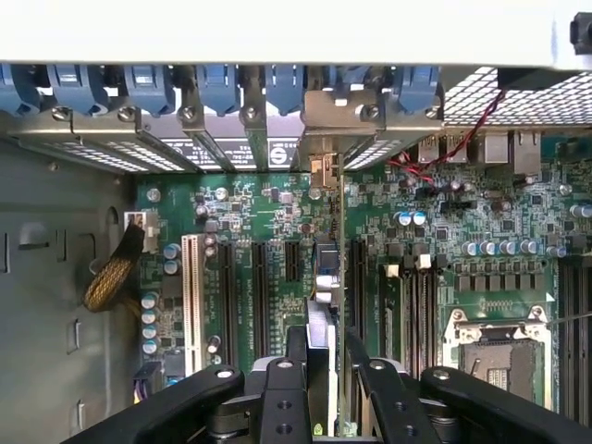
Query: how far away is the open CPU socket at [496, 352] from the camera in this shot
In centimetres, please. No need to be exact. Just the number.
Result: 24
Query: how far away is the green motherboard at [251, 213] from the camera in this shot
In centimetres, please. No need to be exact. Just the number.
Result: 23
Query: how far away is the gpu at [329, 277] from the camera in this shot
In centimetres, please. No need to be exact. Just the number.
Result: 15
Query: how far away is the spot at pixel [50, 405] from the camera in this shot
In centimetres, please. No need to be exact. Just the number.
Result: 15
Query: how far away is the spot at pixel [33, 332] from the camera in this shot
In centimetres, please. No need to be exact. Just the number.
Result: 14
Query: how far away is the spot at pixel [261, 331] from the camera in this shot
In centimetres, please. No need to be exact. Just the number.
Result: 23
Query: Camera-to-spot at pixel [284, 234] range (centimetres)? No need to be exact. Just the number.
Result: 23
Query: Is the spot at pixel [392, 245] more distant from the camera than 60 cm? Write 1 for yes and 0 for no.
Result: 0
